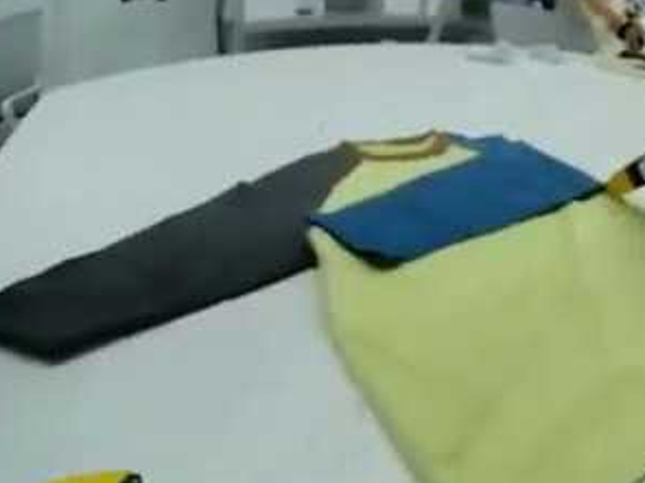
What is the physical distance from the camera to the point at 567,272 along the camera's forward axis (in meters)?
0.323

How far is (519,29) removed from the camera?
1.348m

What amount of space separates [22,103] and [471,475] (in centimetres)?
202.3

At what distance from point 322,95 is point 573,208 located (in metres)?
0.452

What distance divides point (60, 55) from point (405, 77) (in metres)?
2.229

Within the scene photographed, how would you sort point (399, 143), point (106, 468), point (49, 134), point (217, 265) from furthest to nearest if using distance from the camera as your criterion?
point (49, 134) > point (399, 143) > point (217, 265) > point (106, 468)

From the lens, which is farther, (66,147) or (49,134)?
(49,134)

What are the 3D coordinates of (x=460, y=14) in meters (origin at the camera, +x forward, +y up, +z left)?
(1.817, 1.014, -0.568)

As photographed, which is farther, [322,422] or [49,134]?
[49,134]

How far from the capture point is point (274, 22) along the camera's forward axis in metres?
1.999

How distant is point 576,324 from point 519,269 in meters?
0.067

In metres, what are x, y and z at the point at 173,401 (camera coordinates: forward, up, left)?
(0.240, -0.086, 0.086)

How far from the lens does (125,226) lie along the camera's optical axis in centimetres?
39.7

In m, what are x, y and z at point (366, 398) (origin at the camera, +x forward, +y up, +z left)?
(0.239, -0.084, -0.022)

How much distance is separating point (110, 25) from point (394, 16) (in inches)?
61.76

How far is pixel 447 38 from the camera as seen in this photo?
187.4cm

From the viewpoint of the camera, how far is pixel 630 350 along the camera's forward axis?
9.76 inches

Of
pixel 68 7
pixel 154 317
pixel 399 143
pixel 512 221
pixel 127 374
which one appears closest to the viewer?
pixel 127 374

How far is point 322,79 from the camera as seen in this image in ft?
2.678

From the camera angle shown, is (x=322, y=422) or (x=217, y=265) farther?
(x=217, y=265)

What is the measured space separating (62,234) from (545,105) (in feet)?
2.456

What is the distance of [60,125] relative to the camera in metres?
0.684

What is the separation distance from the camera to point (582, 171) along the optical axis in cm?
45.5
